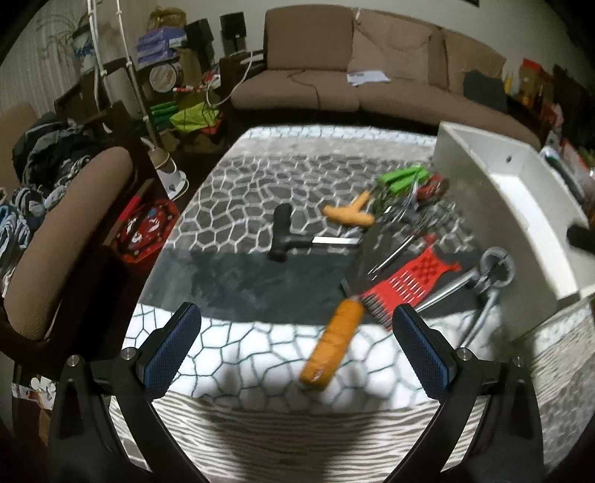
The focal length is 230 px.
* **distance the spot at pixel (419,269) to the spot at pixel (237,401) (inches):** 9.8
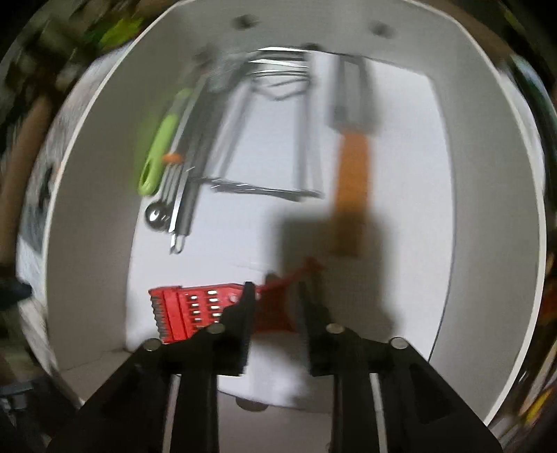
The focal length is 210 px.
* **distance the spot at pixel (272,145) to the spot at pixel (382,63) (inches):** 7.1
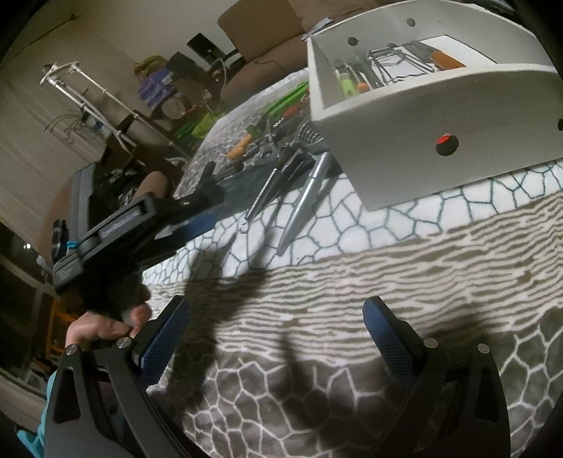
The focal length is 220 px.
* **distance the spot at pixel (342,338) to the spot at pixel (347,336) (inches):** 0.2
